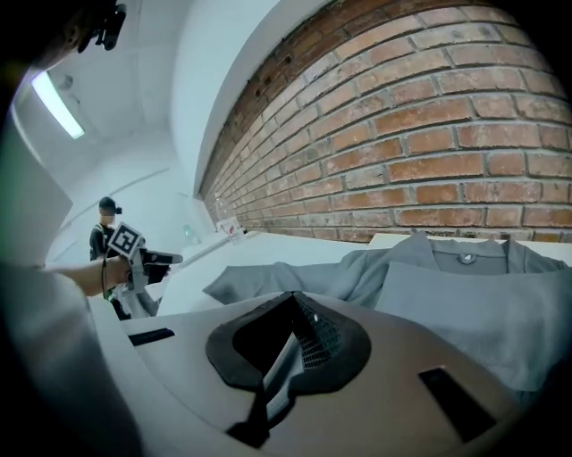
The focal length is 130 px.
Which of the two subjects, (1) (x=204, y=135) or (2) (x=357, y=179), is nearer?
(2) (x=357, y=179)

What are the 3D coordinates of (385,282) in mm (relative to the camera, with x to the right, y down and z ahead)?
(138, 81, 170)

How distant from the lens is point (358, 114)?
0.845 ft

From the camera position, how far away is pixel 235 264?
19.09 inches

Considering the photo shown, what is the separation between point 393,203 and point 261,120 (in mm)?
584

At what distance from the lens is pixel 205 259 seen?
2.257ft

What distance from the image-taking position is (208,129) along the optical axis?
593 mm

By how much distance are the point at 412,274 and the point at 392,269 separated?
33 mm

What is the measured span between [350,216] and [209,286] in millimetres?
516

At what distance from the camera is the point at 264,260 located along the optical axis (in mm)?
444

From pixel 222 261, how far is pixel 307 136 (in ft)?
2.016

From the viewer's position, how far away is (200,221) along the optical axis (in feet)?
7.355

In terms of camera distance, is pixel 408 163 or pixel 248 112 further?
pixel 248 112

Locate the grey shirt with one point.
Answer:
[464, 303]

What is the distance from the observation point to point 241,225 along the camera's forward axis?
115.4 centimetres

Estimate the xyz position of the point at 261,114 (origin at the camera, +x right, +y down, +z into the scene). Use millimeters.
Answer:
(-132, -476, 457)

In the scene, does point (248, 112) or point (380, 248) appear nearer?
point (380, 248)

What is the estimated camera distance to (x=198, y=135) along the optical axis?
0.665 m
